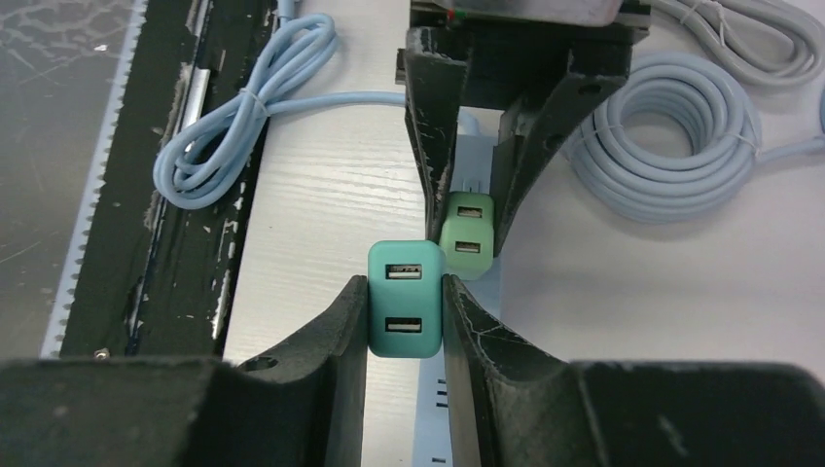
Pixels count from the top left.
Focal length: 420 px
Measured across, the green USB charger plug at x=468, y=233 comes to 1.0 inches.
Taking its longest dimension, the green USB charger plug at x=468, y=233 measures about 1.7 inches.
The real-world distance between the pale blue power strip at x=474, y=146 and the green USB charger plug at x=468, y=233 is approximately 3.2 inches.
